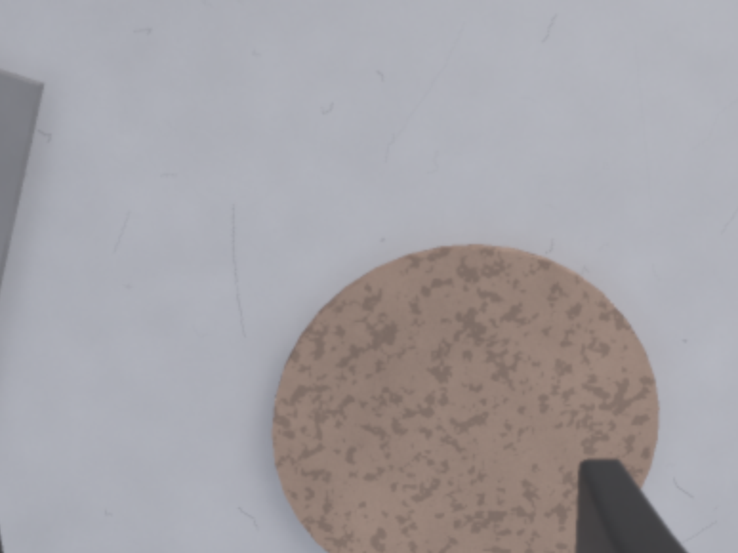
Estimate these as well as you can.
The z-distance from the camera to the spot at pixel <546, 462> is eight inches.
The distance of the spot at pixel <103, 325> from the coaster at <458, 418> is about three inches.
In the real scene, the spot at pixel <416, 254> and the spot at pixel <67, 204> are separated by three inches, point to point.
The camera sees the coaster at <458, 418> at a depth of eight inches.
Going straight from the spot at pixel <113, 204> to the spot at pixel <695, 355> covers five inches.
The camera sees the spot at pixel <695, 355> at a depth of eight inches.
